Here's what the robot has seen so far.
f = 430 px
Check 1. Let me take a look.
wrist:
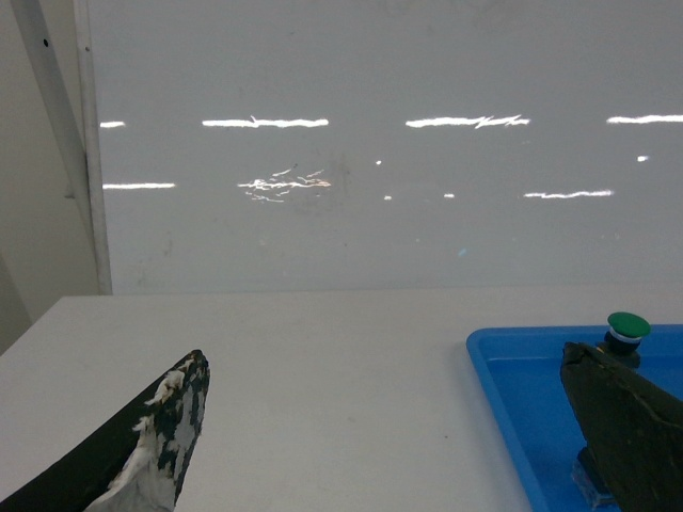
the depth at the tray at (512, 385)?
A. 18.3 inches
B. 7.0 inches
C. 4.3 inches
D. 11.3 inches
A
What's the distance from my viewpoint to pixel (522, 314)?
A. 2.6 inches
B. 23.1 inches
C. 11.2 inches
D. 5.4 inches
B
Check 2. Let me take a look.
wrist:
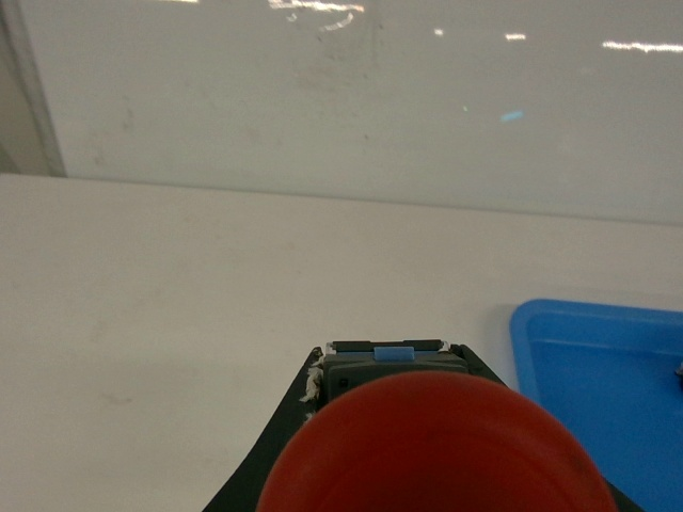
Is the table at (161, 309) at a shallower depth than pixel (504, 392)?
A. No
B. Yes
A
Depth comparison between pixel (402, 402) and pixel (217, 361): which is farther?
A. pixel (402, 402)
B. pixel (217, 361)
B
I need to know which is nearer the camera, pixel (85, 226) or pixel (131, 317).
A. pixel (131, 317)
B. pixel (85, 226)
A
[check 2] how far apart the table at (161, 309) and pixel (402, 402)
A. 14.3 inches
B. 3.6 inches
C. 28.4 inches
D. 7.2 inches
A
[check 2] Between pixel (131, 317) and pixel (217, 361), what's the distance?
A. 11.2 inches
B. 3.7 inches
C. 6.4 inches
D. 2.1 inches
B
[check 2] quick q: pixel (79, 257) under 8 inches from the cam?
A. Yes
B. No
B
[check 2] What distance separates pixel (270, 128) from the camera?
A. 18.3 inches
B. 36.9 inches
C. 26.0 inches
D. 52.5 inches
A
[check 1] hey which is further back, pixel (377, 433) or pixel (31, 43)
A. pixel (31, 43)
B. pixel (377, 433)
A
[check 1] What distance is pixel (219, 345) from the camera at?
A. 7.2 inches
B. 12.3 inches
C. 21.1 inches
C
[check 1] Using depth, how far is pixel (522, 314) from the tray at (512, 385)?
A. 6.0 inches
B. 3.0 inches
A
